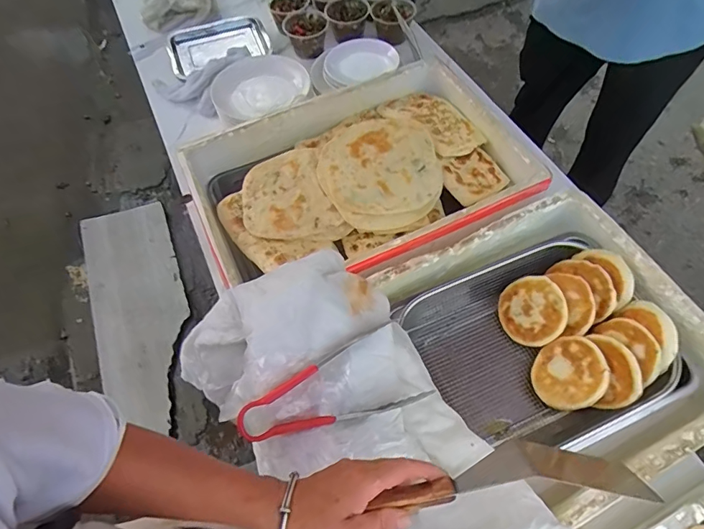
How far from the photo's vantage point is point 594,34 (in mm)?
998

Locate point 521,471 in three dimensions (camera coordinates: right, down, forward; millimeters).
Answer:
(149, 182, 408)

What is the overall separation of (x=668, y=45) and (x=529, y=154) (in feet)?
1.457

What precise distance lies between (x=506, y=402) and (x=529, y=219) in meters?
0.305

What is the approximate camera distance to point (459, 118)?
94.5 centimetres

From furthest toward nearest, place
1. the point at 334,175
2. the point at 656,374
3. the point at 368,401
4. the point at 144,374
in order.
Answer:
1. the point at 144,374
2. the point at 334,175
3. the point at 656,374
4. the point at 368,401

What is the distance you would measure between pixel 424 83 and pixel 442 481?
82.9 cm

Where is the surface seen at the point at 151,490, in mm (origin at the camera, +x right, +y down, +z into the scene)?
(-156, 176, 361)

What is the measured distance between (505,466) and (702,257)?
1644 millimetres

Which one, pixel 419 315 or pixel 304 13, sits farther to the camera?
pixel 304 13

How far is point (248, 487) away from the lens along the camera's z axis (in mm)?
401

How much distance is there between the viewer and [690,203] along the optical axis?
175.3 cm

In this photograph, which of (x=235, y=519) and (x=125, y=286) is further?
(x=125, y=286)

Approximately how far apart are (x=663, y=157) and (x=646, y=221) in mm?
341

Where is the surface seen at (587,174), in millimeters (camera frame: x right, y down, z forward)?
(690, -264, 1362)

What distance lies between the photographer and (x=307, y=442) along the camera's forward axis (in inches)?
20.81

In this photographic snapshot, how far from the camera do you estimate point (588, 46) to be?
1.019 m

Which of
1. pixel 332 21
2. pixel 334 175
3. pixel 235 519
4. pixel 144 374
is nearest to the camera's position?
pixel 235 519

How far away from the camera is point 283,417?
0.532 metres

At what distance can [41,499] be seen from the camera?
0.295 meters

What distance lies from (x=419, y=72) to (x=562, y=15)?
13.24 inches

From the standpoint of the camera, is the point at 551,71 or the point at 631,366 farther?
the point at 551,71

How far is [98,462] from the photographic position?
0.325 m
